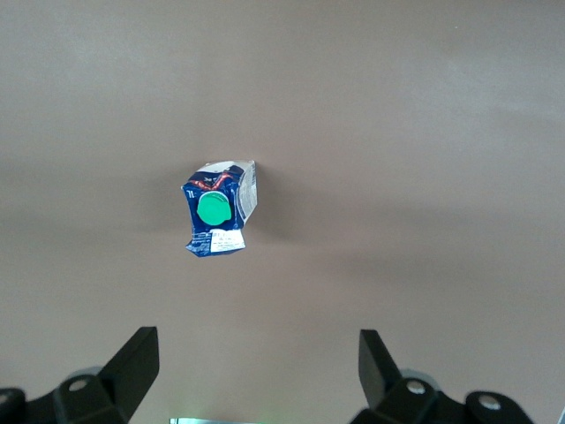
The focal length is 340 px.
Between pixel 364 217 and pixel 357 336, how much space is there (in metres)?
0.217

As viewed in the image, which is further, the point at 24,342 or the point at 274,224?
the point at 24,342

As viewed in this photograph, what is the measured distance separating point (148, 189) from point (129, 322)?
0.241 metres

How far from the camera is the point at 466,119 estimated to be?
1.663ft

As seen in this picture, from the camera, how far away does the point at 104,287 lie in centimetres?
56.7

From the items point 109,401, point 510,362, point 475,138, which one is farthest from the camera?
point 510,362

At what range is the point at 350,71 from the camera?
1.598ft

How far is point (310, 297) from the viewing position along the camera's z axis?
579 mm

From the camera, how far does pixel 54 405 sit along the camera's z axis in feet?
0.330

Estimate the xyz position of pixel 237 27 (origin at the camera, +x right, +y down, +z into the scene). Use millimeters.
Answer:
(-65, -256, 469)

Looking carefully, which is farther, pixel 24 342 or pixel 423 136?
pixel 24 342

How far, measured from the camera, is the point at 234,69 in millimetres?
483

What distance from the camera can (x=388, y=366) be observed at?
11.6 centimetres

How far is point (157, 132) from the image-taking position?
1.653 feet

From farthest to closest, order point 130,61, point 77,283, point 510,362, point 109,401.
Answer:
1. point 510,362
2. point 77,283
3. point 130,61
4. point 109,401

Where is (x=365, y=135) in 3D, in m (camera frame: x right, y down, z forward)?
(0.121, -0.116, 0.511)

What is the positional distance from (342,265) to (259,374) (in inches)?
10.12

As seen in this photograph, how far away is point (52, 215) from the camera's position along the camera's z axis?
1.748 feet

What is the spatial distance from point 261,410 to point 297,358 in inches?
5.24

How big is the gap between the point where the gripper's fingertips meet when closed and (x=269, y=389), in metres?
0.536

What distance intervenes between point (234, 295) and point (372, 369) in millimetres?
472

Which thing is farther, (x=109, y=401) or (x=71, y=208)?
(x=71, y=208)

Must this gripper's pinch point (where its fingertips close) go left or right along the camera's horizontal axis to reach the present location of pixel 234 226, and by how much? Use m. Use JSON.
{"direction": "left", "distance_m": 0.040}

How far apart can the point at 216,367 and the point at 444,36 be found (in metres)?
0.644

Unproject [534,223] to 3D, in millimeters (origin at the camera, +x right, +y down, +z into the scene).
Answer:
(406, 16, 550)

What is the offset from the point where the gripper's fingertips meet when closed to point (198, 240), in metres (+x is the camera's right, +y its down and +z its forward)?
(-0.078, -0.032, 0.187)

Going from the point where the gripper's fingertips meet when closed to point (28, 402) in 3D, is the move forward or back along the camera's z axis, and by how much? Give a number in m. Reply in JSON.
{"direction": "back", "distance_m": 0.059}
